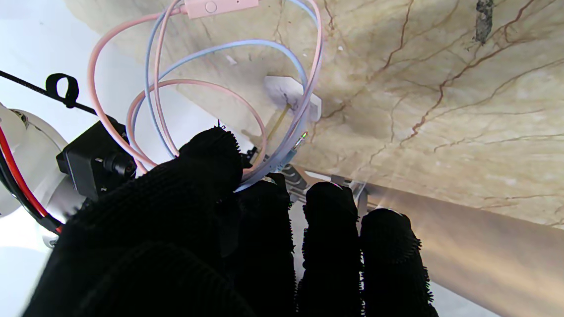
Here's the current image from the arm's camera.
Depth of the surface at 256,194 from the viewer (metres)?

around 0.127 m

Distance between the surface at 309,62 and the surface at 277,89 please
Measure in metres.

around 0.086 m

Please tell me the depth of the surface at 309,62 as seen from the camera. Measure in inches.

around 12.1 in

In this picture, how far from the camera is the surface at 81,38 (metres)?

around 1.230 m

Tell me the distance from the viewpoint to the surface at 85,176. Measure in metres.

around 0.157 m

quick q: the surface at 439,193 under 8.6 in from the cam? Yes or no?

no

